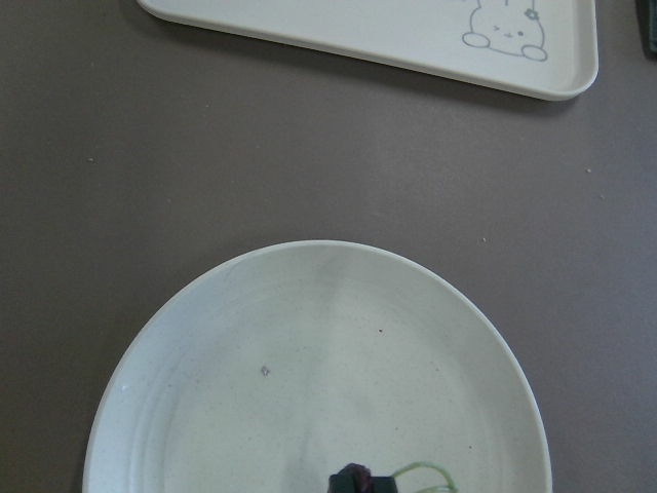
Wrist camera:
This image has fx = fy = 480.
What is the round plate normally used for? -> It is normally used for serving or holding food.
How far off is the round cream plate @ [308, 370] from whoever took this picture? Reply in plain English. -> In camera coordinates, the round cream plate @ [308, 370] has a depth of 23.8 centimetres.
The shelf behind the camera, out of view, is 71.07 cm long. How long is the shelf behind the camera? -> 71.07 cm
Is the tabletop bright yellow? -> No, it's dark grey-brown.
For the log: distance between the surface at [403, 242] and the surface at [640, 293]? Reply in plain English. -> The surface at [403, 242] and the surface at [640, 293] sit about 14.3 centimetres from each other.
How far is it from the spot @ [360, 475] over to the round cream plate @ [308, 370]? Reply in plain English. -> As the crow flies, the spot @ [360, 475] to the round cream plate @ [308, 370] is 7.2 centimetres.
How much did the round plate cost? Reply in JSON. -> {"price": null, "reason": "The photo can't show what the plate cost."}
